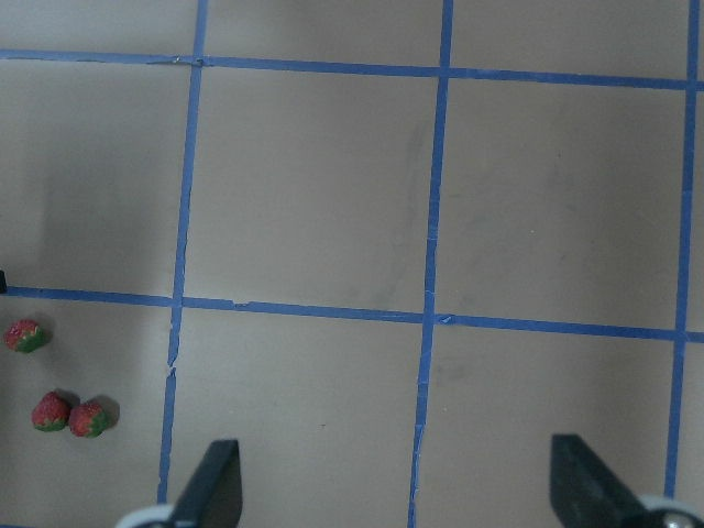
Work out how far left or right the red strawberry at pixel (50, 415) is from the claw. 11.8 inches to the left.
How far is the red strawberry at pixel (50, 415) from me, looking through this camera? 18.7 inches.
